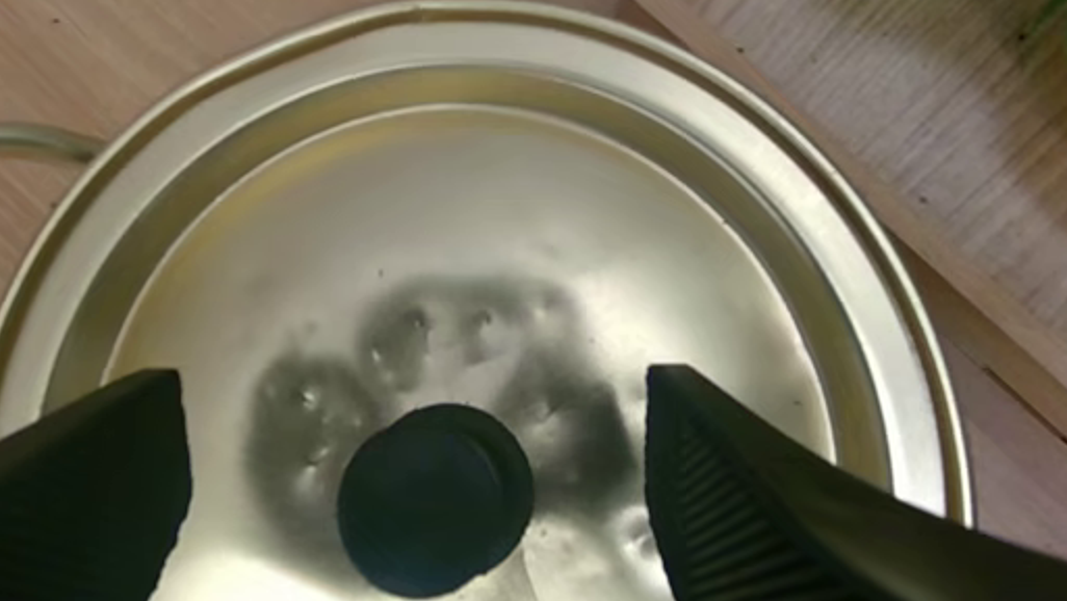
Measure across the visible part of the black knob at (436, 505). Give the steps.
Real size ≈ 2.3 cm
Edge pixels: (391, 425), (476, 575)
Apparent size = √((476 − 391)² + (575 − 425)²) = 172 px
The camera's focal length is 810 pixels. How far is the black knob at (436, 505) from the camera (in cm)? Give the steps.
Distance = focal length × real size ÷ apparent size = 810 × 2.3 ÷ 172 = 10.8 cm
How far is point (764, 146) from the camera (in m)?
0.142
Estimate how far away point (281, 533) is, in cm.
13.5
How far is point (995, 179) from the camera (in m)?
0.201
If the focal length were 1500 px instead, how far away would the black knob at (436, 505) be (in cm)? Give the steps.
Distance = focal length × real size ÷ apparent size = 1500 × 2.3 ÷ 172 = 20.1 cm
